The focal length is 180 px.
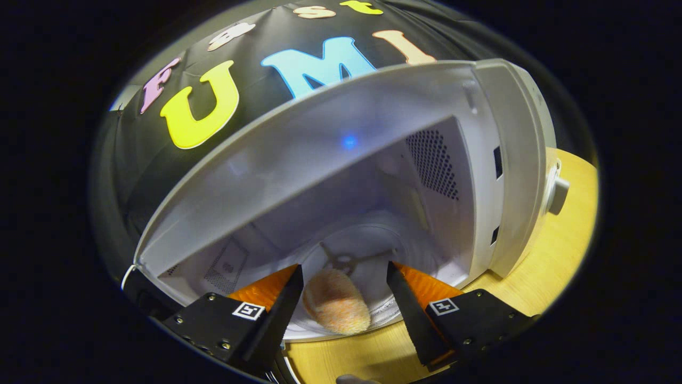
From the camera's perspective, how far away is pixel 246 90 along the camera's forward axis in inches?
14.09

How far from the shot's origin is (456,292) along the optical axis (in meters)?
0.075

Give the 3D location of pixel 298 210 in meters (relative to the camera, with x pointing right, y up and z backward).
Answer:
(-0.081, -0.031, -0.305)

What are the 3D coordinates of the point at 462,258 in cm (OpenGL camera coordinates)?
(12.4, -7.4, -13.3)

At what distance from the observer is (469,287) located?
141 mm

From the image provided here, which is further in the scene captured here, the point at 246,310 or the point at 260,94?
the point at 260,94

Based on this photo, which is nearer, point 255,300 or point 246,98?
point 255,300

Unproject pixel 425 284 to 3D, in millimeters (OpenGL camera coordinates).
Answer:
(59, -71, -95)

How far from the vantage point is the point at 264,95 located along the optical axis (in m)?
0.376

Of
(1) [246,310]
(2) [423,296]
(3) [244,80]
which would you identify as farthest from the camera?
(3) [244,80]

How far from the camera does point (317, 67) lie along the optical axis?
1.234 ft

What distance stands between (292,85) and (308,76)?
59 millimetres

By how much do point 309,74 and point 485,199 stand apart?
1.790ft

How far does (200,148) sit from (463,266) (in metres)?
0.668

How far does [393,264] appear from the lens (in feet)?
0.445

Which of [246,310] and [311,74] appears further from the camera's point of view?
[311,74]

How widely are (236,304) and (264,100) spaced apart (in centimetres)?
52.4

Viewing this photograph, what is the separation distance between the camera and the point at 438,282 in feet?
0.305

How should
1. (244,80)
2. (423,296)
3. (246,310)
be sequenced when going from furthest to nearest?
(244,80), (423,296), (246,310)

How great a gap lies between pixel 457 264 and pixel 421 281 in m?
0.087

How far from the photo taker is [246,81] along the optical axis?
0.347 meters

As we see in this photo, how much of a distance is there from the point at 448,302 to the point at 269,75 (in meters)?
0.630

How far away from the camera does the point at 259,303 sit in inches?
2.96
